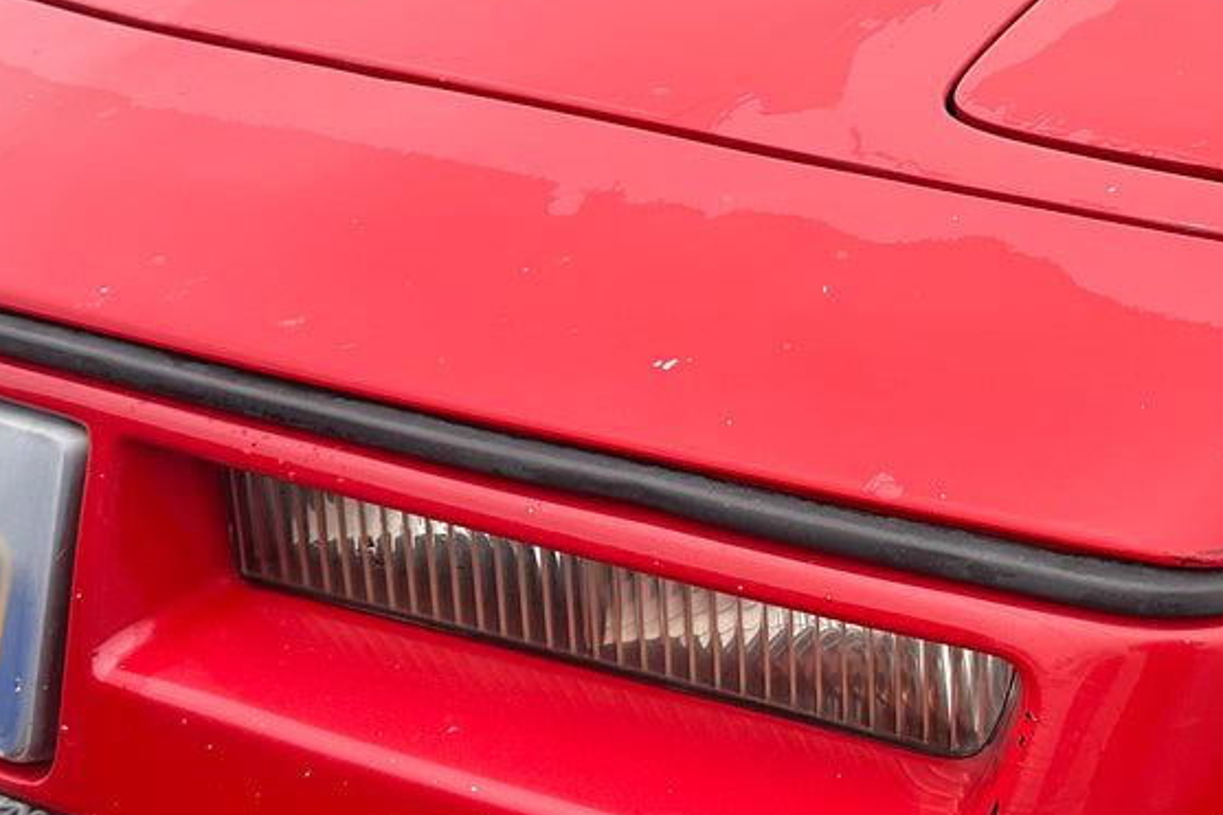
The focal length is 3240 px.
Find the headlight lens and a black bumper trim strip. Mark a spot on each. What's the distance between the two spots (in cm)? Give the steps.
Headlight lens: pixel (618, 616), depth ≈ 156.1 cm
Black bumper trim strip: pixel (857, 530), depth ≈ 146.5 cm
Difference in the image plane ≈ 12.7 cm
Depth difference = 156.1 - 146.5 = 9.6 cm
Total distance = √(difference in the image plane² + depth difference²) = √(12.7² + 9.6²) = 15.9 cm
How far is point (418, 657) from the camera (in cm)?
161.9
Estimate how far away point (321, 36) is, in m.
1.800
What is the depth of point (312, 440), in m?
1.576
